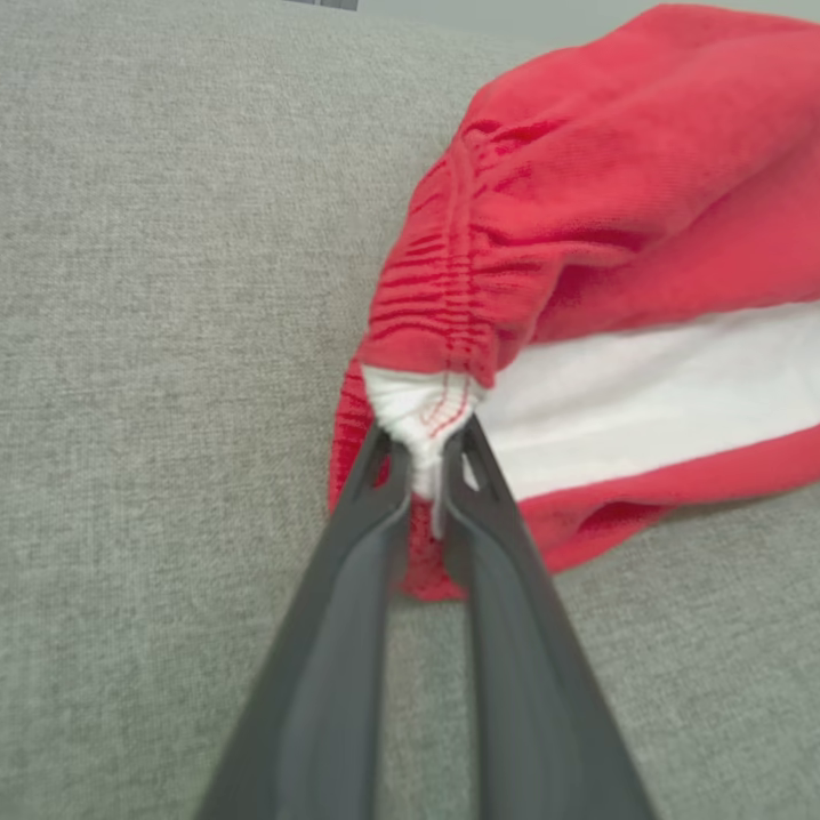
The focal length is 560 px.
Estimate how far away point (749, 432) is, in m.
0.152
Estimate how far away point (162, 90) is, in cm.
19.0
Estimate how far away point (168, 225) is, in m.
0.151
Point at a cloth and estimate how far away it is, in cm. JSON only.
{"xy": [644, 159], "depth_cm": 10.8}
